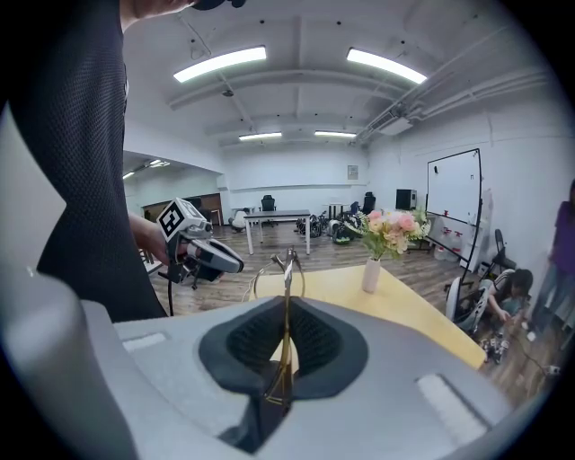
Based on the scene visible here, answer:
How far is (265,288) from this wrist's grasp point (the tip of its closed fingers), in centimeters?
45.6

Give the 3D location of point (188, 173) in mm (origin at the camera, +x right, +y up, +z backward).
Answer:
(-4077, 2288, -4560)

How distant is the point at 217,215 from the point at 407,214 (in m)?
5.772

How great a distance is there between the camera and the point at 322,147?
4688mm

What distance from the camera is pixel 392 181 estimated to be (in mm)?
3520

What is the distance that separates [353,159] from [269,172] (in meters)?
3.415

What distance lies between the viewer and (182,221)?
19.8 centimetres

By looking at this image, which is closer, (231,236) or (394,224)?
(394,224)

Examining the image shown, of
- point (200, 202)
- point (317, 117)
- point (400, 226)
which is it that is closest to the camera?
point (400, 226)

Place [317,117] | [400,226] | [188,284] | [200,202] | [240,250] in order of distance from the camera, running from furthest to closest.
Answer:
[317,117], [240,250], [188,284], [200,202], [400,226]

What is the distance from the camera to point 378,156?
4030 mm

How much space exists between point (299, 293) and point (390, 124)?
14.149ft

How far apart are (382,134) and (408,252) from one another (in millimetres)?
4105

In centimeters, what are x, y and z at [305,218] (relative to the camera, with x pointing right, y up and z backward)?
(30.1, 19.7, -234.4)

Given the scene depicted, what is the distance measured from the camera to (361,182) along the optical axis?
16.415 feet

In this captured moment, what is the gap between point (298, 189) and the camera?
5.038m

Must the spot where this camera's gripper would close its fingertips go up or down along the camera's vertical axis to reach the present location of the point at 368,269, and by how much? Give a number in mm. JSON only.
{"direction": "down", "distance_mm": 86}

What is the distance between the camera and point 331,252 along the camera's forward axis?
255.7 cm

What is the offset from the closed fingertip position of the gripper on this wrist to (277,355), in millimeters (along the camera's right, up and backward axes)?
(-20, -241, -145)

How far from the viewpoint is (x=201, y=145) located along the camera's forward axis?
3.313 m

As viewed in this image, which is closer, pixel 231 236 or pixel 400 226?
pixel 400 226

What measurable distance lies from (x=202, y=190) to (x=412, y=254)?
6748 millimetres

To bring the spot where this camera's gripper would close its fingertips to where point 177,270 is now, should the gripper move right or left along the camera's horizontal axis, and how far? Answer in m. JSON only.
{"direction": "left", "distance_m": 0.195}

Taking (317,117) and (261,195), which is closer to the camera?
(317,117)

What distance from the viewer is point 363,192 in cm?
509.3

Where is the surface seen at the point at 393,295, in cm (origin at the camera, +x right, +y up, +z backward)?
(38.2, -23.6, -39.3)

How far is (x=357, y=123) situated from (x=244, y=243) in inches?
195.79
